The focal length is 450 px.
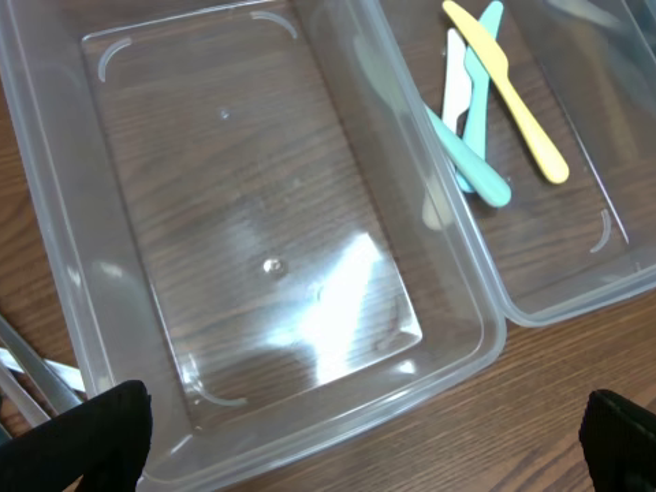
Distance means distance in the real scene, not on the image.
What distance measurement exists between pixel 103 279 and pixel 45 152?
2.57 inches

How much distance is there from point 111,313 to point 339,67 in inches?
9.18

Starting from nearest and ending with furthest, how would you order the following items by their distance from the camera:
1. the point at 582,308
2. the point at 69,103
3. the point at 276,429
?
the point at 582,308, the point at 276,429, the point at 69,103

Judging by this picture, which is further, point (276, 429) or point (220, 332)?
point (220, 332)

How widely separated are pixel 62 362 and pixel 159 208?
0.11 metres

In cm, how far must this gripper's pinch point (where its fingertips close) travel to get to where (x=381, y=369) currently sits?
20.7

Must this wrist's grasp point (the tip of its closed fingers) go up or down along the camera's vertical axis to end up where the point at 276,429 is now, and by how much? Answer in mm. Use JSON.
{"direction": "down", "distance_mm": 63}

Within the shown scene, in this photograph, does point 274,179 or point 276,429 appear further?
point 274,179

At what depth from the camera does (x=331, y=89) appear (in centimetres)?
34.2

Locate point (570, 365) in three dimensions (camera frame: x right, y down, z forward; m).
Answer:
(0.175, 0.087, 0.304)

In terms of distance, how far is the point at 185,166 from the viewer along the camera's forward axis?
1.053 feet

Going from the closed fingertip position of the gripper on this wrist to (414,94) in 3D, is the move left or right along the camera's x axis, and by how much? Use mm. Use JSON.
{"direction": "right", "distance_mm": 39}

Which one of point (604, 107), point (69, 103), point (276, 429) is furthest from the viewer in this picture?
point (604, 107)

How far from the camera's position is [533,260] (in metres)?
0.32

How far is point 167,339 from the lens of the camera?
292mm

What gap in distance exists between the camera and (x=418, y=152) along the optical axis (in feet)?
0.78

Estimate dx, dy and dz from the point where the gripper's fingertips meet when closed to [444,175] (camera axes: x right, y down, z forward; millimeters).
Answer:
(53, -71, 131)

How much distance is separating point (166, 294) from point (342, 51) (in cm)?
21.5

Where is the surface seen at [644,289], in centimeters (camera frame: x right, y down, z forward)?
(16.6, 2.3, 21.7)

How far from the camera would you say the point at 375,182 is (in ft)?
1.07

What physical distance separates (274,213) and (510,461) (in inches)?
9.22

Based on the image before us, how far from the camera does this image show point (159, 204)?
31.3 cm

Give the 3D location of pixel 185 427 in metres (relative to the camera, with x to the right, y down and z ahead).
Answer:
(-0.086, 0.110, 0.276)

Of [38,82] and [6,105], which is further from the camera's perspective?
[6,105]

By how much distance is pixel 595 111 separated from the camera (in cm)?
33.5

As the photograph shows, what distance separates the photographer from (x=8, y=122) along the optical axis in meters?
0.32

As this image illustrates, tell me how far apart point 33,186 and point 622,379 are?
38.0 centimetres
